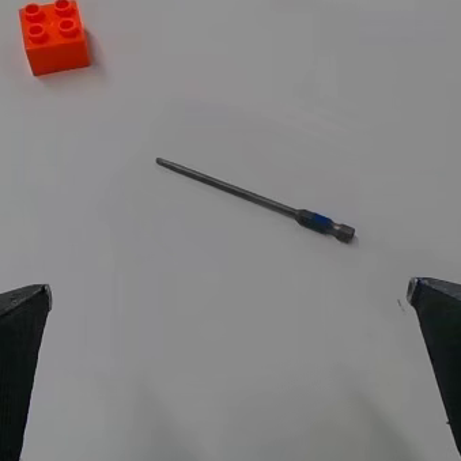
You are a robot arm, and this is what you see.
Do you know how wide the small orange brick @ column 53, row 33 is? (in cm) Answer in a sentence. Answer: The width of the small orange brick @ column 53, row 33 is 3.1 cm.
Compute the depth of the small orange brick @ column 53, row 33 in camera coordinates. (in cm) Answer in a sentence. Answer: In this image, the depth of the small orange brick @ column 53, row 33 is roughly 27.2 cm.
